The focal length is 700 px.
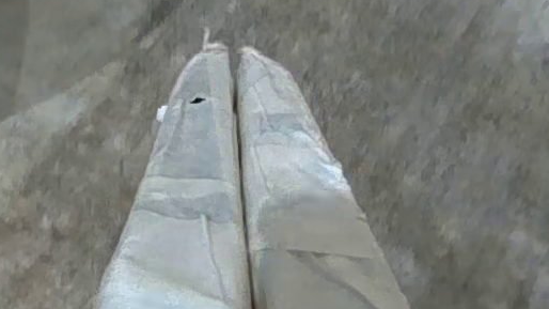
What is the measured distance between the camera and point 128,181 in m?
0.736

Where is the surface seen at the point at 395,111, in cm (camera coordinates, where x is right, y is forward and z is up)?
(13.7, 84.0, 5.1)

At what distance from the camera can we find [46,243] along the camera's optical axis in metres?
0.696

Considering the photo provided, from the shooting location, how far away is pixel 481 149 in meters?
0.840

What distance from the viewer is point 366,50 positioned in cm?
87.0

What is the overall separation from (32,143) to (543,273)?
0.562 metres

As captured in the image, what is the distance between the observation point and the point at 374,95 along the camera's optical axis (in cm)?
84.5

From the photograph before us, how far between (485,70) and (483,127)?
82 millimetres

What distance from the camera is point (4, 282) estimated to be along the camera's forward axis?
671 millimetres

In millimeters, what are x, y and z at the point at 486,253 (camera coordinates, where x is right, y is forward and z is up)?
(219, 785, -104)

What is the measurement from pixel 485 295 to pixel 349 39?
1.082 ft

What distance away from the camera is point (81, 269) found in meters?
0.692

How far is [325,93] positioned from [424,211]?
17.1 cm

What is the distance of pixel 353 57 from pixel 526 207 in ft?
0.835

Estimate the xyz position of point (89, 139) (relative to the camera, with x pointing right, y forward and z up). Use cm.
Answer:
(-20.8, 75.2, 1.6)

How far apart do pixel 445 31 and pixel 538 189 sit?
22.1cm

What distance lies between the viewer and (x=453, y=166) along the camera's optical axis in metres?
0.823

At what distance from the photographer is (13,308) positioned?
662mm
